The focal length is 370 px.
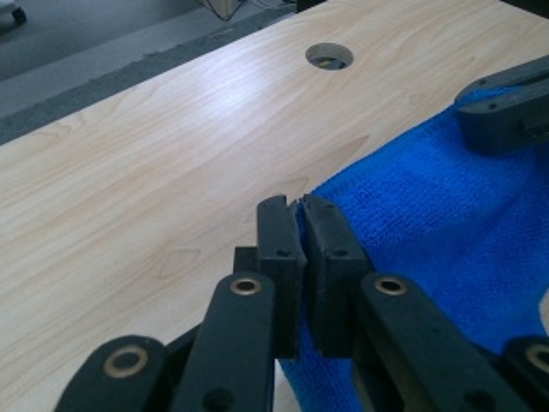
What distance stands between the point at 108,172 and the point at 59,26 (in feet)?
5.22

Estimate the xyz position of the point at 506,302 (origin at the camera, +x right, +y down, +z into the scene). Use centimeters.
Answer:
(8.6, 3.6, 14.1)

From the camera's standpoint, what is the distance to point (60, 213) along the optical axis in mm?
260

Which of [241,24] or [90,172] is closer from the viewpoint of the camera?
[90,172]

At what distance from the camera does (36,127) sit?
114.2cm

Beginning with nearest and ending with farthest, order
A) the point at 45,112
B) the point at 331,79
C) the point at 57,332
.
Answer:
the point at 57,332 → the point at 331,79 → the point at 45,112

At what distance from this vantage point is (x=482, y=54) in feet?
1.31

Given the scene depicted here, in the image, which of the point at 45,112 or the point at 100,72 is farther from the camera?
the point at 100,72

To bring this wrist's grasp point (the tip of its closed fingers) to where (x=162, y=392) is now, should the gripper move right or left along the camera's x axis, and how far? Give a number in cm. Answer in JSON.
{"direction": "left", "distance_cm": 2.1}

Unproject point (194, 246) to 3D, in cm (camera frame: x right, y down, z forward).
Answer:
(-5.4, 2.7, 24.9)

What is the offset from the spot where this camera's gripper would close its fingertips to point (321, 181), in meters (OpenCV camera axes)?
(0.032, -0.026, 0.173)

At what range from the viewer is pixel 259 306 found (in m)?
0.07

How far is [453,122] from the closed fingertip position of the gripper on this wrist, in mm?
87

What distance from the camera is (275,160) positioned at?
0.975 ft

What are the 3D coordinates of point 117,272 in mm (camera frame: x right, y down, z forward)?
(-102, 43, 235)

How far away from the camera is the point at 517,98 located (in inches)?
5.33

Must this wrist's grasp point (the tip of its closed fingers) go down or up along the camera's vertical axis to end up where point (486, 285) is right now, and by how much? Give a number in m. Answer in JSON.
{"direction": "down", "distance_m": 0.022}

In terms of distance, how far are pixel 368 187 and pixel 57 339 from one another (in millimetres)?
198

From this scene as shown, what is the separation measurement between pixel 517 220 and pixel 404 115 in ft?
0.69

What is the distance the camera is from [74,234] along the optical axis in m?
0.25

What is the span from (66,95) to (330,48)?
116.7 cm

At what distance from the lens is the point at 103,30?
58.33 inches

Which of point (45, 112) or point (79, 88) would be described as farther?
point (79, 88)

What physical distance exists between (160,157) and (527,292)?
0.25m

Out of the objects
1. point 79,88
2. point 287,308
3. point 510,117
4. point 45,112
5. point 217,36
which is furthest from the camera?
point 217,36

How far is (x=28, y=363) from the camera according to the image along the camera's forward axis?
0.20 metres

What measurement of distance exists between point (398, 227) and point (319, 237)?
3.9cm
